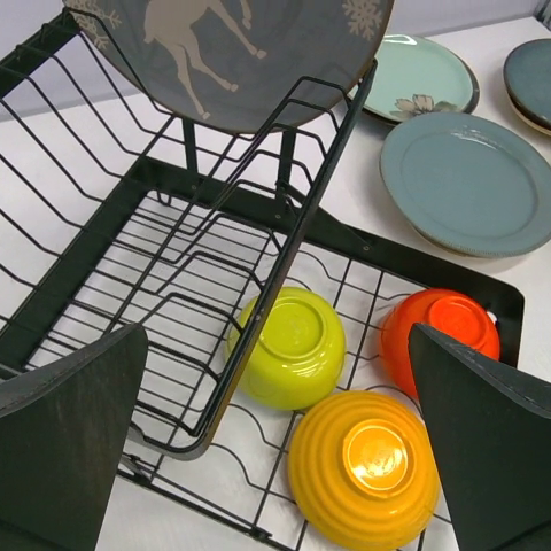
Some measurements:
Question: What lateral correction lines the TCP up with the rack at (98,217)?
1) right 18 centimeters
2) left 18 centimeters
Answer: 2)

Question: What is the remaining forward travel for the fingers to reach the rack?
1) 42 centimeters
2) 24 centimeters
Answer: 2)

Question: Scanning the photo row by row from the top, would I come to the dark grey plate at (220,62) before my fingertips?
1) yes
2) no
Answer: 1)

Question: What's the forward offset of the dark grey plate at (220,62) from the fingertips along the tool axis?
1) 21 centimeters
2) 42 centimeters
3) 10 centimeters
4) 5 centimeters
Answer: 1)

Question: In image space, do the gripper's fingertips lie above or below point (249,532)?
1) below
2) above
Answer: 2)

